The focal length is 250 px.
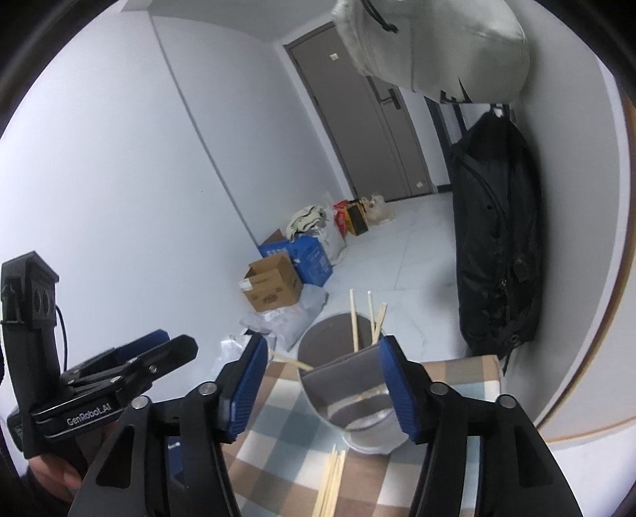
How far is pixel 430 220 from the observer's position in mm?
1721

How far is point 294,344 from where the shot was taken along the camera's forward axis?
3.879 ft

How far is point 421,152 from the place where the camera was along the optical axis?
1966 mm

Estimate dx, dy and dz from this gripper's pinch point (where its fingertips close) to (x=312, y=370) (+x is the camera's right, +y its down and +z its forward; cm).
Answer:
(-1.5, 7.4, 14.1)

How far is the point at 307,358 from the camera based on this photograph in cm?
28.0

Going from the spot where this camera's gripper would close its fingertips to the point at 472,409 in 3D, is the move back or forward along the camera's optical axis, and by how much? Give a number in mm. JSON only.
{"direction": "back", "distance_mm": 63}

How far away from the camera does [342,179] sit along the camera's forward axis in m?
2.44

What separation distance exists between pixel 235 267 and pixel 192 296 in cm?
32.3

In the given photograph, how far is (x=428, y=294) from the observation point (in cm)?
110.3

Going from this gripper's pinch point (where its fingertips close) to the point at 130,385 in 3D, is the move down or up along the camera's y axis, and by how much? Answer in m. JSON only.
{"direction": "down", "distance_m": 0.023}

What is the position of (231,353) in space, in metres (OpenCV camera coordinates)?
(-0.440, 0.363, 1.046)

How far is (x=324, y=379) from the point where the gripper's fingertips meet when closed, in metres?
0.16

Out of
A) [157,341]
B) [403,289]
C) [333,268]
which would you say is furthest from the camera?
[333,268]

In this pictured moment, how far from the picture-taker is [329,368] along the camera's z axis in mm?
265

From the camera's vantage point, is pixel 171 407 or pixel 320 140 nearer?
pixel 171 407

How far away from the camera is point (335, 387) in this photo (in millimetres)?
272

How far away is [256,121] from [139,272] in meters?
1.33

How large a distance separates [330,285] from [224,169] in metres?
0.97

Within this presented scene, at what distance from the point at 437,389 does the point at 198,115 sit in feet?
5.27

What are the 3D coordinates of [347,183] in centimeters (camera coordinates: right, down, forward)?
(24.0, -98.2, 245.3)

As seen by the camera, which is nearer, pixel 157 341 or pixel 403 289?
pixel 157 341

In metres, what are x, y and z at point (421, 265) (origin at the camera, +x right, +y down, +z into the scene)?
(0.552, -0.061, 1.315)

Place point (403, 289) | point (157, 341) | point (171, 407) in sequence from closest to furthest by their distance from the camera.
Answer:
point (171, 407) < point (157, 341) < point (403, 289)

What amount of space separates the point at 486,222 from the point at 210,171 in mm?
1349

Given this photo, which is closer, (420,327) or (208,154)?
(420,327)

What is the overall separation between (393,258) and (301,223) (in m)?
0.61

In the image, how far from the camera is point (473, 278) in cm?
34.2
